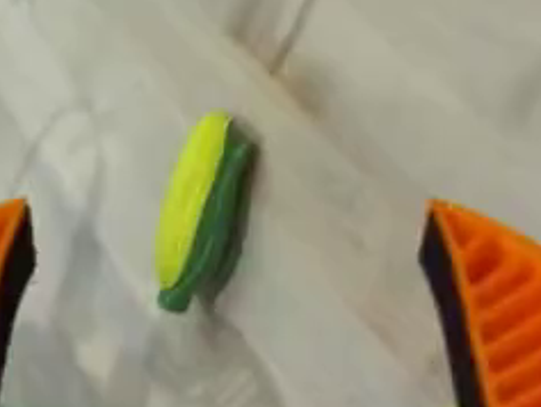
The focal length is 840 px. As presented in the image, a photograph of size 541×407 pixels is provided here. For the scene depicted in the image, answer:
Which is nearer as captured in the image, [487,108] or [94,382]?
[487,108]

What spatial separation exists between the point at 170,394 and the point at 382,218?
149 millimetres

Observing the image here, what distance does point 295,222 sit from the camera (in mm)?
366

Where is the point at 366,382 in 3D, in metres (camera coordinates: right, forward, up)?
(0.037, 0.336, -0.071)

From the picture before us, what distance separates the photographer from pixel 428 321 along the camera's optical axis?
0.320m

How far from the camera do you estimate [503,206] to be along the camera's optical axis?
11.93 inches

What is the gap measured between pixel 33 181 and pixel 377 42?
10.17 inches

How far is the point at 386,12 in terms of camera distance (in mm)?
340

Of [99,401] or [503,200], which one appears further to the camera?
[99,401]

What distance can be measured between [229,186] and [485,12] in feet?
0.432

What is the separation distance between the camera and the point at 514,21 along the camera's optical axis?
30.3 centimetres

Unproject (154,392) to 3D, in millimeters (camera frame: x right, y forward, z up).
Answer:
(-59, 419, -95)

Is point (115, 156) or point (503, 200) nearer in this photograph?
point (503, 200)

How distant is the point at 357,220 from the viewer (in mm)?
344

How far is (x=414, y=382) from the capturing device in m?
0.322

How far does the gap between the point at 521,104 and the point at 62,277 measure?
287 millimetres

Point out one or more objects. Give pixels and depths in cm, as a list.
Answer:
- yellow-green vegetable (202, 209): 37.1 cm

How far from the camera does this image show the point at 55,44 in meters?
0.503
